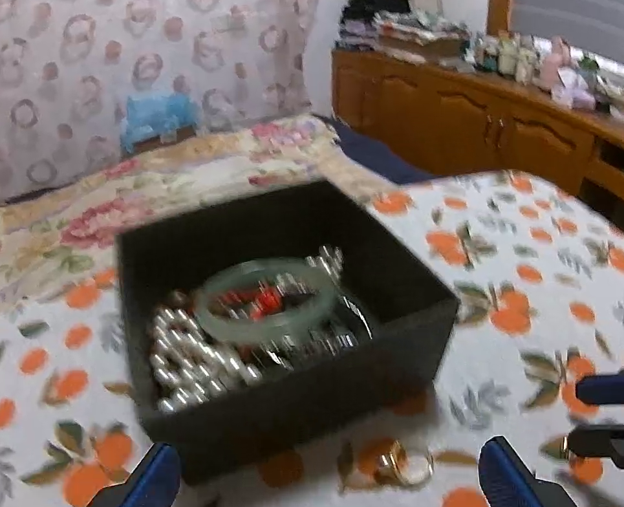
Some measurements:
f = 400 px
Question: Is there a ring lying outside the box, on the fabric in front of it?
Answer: Yes, there is.

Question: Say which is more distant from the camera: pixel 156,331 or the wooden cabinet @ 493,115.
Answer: the wooden cabinet @ 493,115

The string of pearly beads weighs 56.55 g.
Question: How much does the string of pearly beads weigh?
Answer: 56.55 g

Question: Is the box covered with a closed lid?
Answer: No, it's open.

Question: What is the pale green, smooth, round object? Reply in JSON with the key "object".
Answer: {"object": "bangle"}

